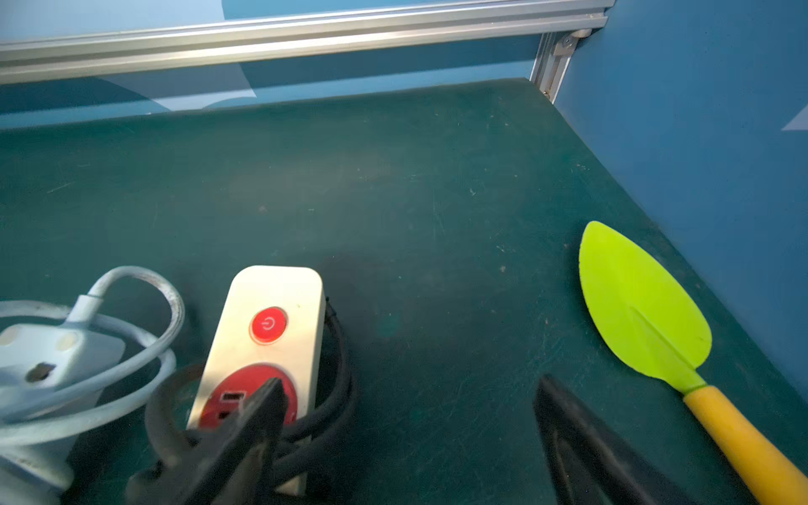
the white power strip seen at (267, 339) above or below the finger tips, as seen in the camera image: above
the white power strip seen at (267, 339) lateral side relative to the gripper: left
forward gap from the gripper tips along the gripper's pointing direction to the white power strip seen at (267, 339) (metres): 0.04
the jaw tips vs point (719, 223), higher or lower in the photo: lower
